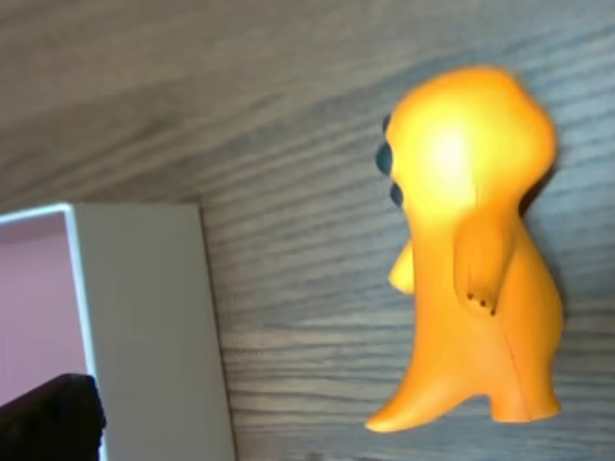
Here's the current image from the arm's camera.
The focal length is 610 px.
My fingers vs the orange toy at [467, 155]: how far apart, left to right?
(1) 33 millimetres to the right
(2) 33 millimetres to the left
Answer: (1) 33 millimetres to the right
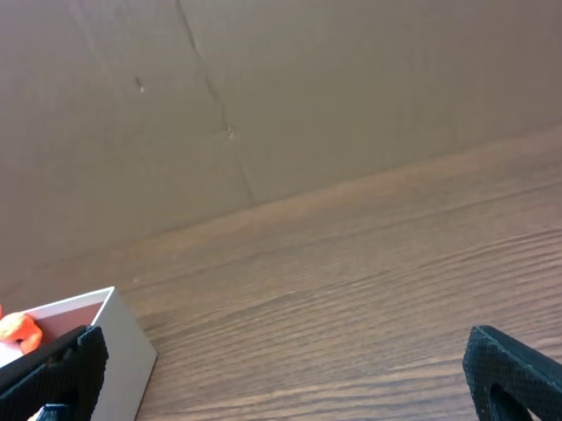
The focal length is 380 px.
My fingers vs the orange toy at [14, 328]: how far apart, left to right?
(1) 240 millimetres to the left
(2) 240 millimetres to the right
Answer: (1) 240 millimetres to the left
